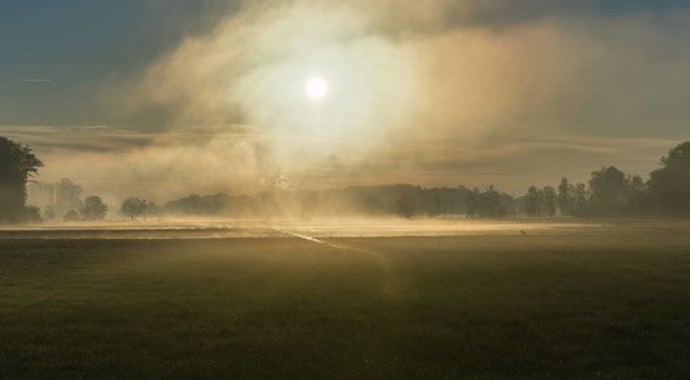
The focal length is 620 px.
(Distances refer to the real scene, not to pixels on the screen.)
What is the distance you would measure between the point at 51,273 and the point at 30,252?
22.8 metres

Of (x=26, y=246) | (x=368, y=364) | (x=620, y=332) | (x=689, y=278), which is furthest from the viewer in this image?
(x=26, y=246)

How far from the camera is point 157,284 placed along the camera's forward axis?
3892 cm

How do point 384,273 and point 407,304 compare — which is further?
point 384,273

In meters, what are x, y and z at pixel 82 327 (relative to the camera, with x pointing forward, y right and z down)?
(25.46, -10.81, 5.65)

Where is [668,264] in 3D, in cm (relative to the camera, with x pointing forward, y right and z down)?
(4767, 2483, 570)

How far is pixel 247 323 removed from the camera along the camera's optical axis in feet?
86.8

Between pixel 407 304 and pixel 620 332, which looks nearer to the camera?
pixel 620 332

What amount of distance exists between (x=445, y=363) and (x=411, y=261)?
3387cm

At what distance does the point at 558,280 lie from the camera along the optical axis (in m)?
39.0

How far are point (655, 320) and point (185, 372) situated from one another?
19.6m

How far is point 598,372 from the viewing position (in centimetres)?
1926

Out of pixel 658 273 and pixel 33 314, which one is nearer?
pixel 33 314

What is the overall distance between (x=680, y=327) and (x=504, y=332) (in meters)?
7.35

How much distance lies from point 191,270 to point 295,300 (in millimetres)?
17407

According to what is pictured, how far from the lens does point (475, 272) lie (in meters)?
43.6

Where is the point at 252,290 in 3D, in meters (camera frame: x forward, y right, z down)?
(35.69, -5.35, 5.80)

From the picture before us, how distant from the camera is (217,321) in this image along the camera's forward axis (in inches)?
1047

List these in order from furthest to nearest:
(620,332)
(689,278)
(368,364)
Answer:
(689,278), (620,332), (368,364)

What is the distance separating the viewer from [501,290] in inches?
1383

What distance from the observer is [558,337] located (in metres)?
23.9

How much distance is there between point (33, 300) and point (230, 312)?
11513 mm

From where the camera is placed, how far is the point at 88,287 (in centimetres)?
3729
